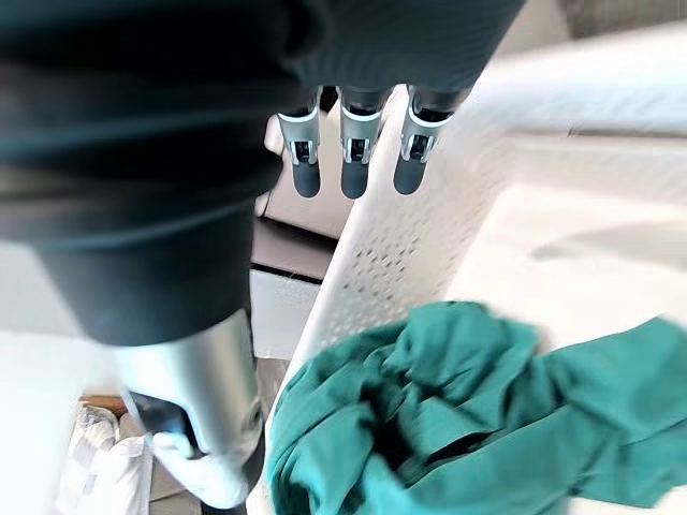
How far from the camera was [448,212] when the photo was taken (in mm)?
296

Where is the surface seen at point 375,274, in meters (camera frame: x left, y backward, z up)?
(-0.036, -0.291, -0.003)

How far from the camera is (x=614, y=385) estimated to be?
0.512ft

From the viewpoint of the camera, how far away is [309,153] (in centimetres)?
15.0

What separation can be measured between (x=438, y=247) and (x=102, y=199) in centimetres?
28.9

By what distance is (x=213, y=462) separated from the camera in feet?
0.260

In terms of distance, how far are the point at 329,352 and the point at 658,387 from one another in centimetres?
18.8

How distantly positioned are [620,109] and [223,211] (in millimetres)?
254

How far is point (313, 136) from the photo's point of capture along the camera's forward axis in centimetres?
14.0

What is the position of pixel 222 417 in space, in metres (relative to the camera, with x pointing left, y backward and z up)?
(0.026, -0.076, -0.035)

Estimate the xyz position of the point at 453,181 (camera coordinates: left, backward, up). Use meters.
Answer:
(-0.104, -0.284, 0.078)

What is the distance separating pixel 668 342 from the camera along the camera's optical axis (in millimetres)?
153

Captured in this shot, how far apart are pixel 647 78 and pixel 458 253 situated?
180mm

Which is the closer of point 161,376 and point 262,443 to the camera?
point 161,376

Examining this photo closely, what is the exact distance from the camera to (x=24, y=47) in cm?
3.6

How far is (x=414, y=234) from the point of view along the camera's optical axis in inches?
11.50

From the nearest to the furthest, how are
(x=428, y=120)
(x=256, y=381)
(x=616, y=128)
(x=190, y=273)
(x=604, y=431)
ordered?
(x=190, y=273) < (x=256, y=381) < (x=428, y=120) < (x=604, y=431) < (x=616, y=128)

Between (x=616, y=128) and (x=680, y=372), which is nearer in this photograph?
(x=680, y=372)

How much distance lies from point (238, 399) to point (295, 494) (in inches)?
6.20

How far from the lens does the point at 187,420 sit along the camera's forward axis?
7.3 cm

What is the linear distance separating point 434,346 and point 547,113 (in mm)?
184

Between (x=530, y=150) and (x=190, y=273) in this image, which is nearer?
(x=190, y=273)

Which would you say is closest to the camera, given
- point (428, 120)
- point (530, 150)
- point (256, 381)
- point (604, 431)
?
point (256, 381)
